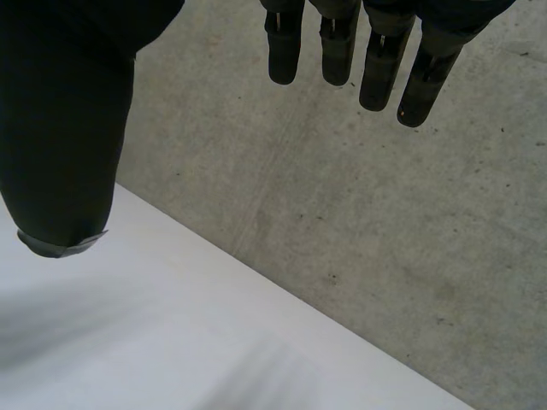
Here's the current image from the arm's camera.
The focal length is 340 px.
What distance separates pixel (x=357, y=71) from the camera? Answer in inches. Return JSON.
Answer:
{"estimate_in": 24.9}
Can you estimate how far pixel (x=357, y=71) is from pixel (x=233, y=227)? Answer in inches. Return JSON.
Answer:
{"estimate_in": 15.9}
Pixel (x=233, y=227) is how far from the camera? Answer in inches. Return JSON.
Answer:
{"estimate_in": 29.2}
Identify whichever of pixel (x=478, y=282) and pixel (x=110, y=265) lies farther from the camera. Return JSON.
Answer:
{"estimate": "pixel (x=478, y=282)"}
How far is pixel (x=518, y=288) from where the picture was taken? Answer in inches. Return JSON.
Answer:
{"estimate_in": 21.7}
farther from camera: pixel (x=163, y=166) or pixel (x=386, y=137)? Return JSON.
Answer:
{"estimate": "pixel (x=163, y=166)"}
